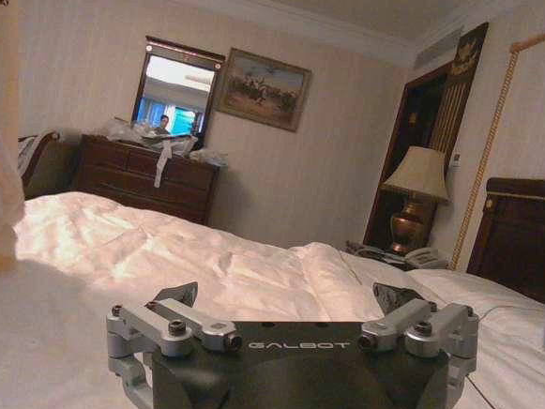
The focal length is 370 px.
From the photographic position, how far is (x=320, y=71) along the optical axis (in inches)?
144.04

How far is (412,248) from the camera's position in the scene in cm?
250.6

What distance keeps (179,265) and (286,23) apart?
10.518ft

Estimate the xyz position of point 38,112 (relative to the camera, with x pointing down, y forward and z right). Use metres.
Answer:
(-0.886, 3.464, -2.237)

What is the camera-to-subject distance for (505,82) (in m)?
2.200

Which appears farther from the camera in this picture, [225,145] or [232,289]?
[225,145]

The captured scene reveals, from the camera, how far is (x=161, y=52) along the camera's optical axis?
11.314ft

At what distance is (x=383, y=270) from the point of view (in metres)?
1.512

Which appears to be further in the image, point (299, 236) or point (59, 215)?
point (299, 236)

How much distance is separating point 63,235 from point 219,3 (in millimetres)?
3191

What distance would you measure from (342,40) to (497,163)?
2.161 meters

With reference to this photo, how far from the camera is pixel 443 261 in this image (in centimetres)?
216.2

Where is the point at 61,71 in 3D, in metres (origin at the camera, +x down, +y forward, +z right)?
(-1.264, 3.443, -2.007)

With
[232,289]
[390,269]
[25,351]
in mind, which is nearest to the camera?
[25,351]

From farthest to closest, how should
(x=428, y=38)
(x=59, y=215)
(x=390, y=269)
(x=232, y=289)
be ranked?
1. (x=428, y=38)
2. (x=390, y=269)
3. (x=59, y=215)
4. (x=232, y=289)

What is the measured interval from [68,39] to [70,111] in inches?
26.06

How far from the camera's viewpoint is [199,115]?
3.563 metres

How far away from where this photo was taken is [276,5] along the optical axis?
3539mm

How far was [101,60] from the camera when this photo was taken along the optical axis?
346.3cm

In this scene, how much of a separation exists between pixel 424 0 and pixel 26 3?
11.527 ft

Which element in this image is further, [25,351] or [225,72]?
[225,72]

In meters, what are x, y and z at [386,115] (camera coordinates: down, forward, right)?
(-0.909, 3.767, 1.170)

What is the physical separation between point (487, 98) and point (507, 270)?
1.174 metres
